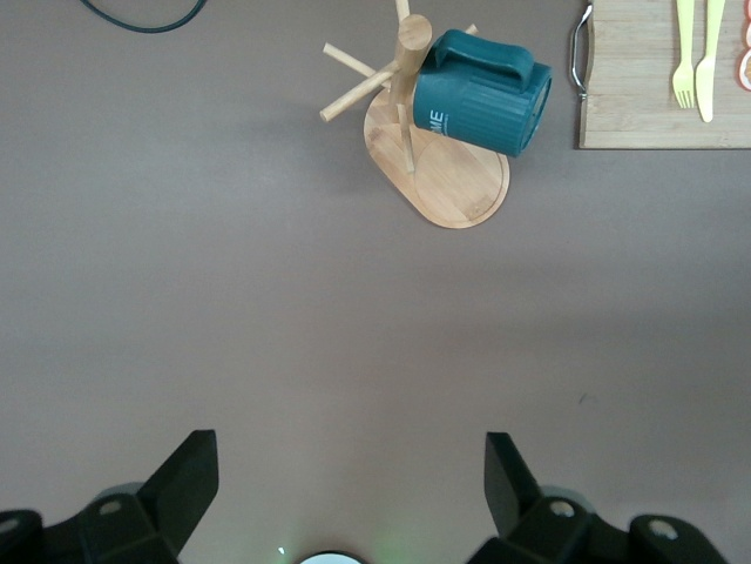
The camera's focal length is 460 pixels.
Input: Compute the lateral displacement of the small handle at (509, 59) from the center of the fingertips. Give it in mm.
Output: right 105 mm
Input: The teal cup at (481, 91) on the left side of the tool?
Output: no
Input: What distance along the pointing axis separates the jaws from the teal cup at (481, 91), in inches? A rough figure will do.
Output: 8 in
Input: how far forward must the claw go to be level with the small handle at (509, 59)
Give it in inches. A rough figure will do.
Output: 7 in
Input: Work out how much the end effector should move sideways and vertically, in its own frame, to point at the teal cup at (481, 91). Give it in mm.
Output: right 89 mm, up 197 mm
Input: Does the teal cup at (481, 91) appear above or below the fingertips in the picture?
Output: above
